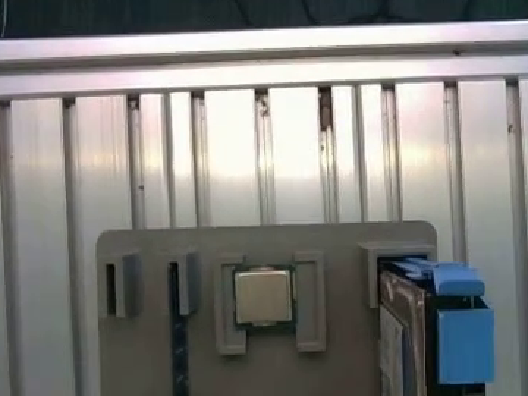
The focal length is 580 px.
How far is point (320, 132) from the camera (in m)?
0.371
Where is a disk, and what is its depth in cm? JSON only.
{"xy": [405, 361], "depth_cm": 24.8}
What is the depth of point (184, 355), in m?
0.343
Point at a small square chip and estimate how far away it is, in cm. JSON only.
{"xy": [263, 297], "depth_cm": 34.1}
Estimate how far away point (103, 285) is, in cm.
32.9
